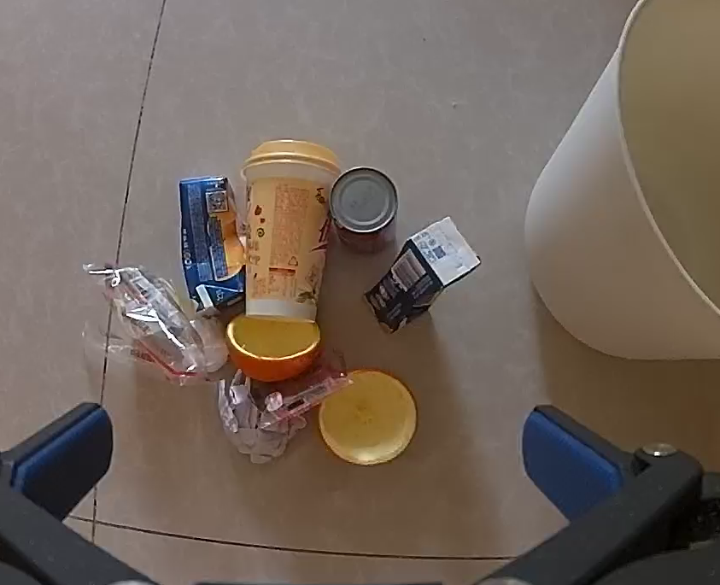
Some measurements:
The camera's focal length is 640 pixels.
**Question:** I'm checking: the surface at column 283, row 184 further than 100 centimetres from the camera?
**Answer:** No

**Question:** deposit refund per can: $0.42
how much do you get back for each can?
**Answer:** $0.42 per can

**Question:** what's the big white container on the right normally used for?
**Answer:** it's normally used for holding rubbish.

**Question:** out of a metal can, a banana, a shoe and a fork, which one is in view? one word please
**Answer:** can

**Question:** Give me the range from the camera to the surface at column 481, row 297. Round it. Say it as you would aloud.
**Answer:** Fifty-one centimetres

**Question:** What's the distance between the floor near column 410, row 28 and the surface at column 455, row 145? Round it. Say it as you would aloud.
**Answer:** Twelve centimetres

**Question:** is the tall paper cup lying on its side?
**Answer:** yes, it is

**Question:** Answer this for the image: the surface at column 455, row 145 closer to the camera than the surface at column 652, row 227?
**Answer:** No

